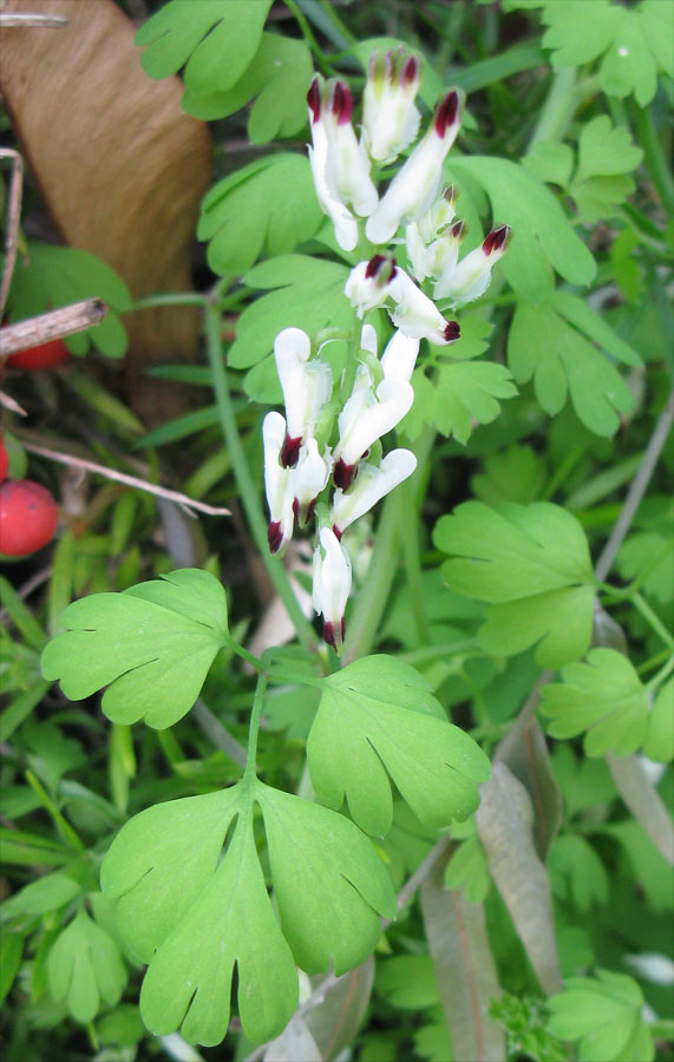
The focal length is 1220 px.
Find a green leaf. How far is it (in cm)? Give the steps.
Pixel: (236, 905)
Edges: (125, 938), (383, 867)
Apparent size = √((383 − 125)² + (938 − 867)²) = 268 px
True size ≈ 2.0 cm
Depth = focal length × true size / apparent size = 1220 × 2.0 / 268 = 9.1 cm
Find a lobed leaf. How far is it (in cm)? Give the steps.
Pixel: (141, 646)
Edges: (51, 679), (226, 610)
Apparent size = √((226 − 51)² + (679 − 610)²) = 188 px
True size ≈ 1.4 cm
Depth = focal length × true size / apparent size = 1220 × 1.4 / 188 = 9.1 cm
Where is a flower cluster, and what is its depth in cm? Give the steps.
Pixel: (367, 289)
Edges: (325, 638), (414, 58)
Apparent size = √((414 − 325)² + (638 − 58)²) = 587 px
True size ≈ 4.0 cm
Depth = focal length × true size / apparent size = 1220 × 4.0 / 587 = 8.3 cm
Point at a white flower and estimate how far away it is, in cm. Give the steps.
Pixel: (339, 159)
Edges: (320, 78), (352, 249)
Apparent size = √((352 − 320)² + (249 − 78)²) = 174 px
True size ≈ 1.1 cm
Depth = focal length × true size / apparent size = 1220 × 1.1 / 174 = 7.7 cm
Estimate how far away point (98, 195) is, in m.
0.135
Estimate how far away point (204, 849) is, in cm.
9.1
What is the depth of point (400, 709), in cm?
9.1
